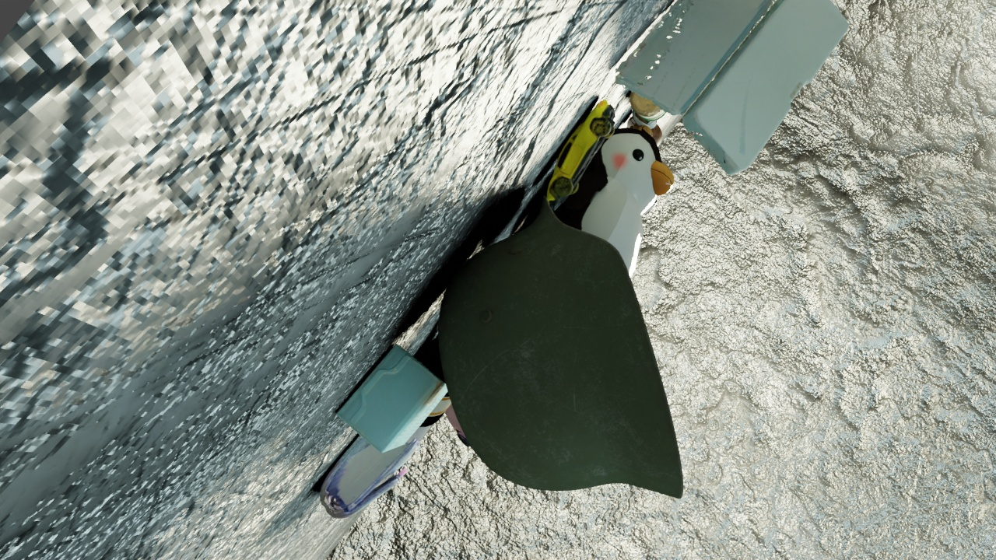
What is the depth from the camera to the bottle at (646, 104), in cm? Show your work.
Edges: (628, 97), (664, 115)
Real size across the line of sight ≈ 4.6 cm
Size in the image = √((664 - 628)² + (115 - 97)²) = 40 px
Focal length ≈ 710 px
Depth = focal length · real size / size in the image = 710 · 4.6 / 40 = 81.6 cm
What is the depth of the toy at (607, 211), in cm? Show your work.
Edges: (647, 132), (578, 230)
Real size across the line of sight ≈ 12.8 cm
Size in the image = √((647 - 578)² + (230 - 132)²) = 120 px
Depth = focal length · real size / size in the image = 710 · 12.8 / 120 = 75.7 cm
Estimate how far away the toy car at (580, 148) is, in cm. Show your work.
Edges: (610, 104), (549, 203)
Real size across the line of sight ≈ 10.3 cm
Size in the image = √((610 - 549)² + (203 - 104)²) = 116 px
Depth = focal length · real size / size in the image = 710 · 10.3 / 116 = 63.0 cm
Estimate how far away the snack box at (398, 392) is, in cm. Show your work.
Edges: (423, 365), (362, 437)
Real size across the line of sight ≈ 8.5 cm
Size in the image = √((423 - 362)² + (437 - 365)²) = 94 px
Depth = focal length · real size / size in the image = 710 · 8.5 / 94 = 64.2 cm
